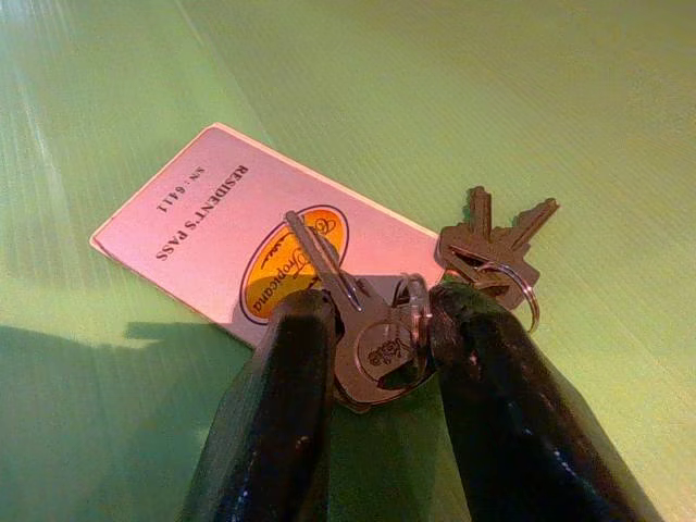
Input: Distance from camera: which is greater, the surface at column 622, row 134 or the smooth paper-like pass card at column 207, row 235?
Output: surface at column 622, row 134
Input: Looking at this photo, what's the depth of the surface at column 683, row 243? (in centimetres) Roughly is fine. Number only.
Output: 14
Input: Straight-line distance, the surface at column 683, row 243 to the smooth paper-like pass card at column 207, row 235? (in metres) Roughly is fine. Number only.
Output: 0.15
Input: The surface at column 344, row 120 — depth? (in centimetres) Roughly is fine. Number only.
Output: 16
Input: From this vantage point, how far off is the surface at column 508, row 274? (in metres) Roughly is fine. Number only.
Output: 0.12
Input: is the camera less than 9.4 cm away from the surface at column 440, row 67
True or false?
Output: False
